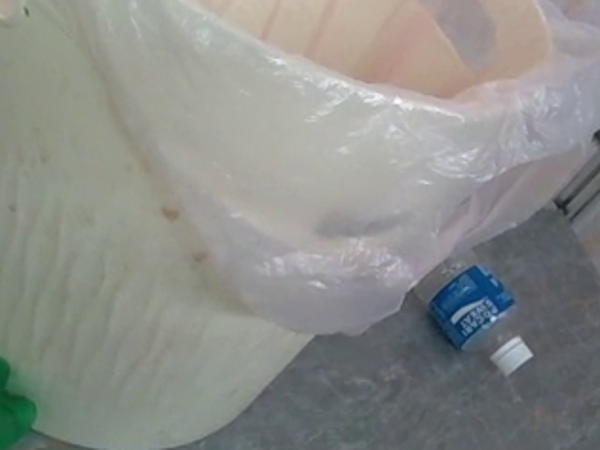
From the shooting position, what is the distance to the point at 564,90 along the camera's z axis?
273 mm

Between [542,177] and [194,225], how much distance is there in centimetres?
15.3

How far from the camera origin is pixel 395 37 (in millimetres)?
459

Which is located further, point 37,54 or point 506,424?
point 506,424

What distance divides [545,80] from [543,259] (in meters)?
0.553

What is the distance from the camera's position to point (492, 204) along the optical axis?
0.997 feet

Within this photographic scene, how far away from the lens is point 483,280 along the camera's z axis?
23.88 inches

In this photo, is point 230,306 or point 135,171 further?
point 230,306

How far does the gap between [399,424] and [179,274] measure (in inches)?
11.72

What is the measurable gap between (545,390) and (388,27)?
366mm

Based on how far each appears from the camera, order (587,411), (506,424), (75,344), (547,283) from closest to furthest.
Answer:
1. (75,344)
2. (506,424)
3. (587,411)
4. (547,283)

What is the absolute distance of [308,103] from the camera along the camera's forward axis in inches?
9.20

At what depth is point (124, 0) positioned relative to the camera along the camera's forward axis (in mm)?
232

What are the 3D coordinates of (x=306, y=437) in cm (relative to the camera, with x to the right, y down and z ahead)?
(0.5, 14.6, 50.7)

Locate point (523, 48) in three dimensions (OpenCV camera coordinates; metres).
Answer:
(0.110, -0.087, 0.365)

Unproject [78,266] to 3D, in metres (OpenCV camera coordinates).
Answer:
(-0.091, 0.018, 0.324)

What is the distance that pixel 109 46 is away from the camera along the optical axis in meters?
0.243

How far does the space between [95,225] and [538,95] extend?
17.5cm

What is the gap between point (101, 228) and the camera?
304 mm

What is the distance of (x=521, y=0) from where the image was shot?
0.382 metres

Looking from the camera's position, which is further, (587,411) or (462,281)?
(587,411)

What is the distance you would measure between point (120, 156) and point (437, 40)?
23.1 centimetres

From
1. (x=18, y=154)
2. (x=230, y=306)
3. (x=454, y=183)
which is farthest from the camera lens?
(x=230, y=306)
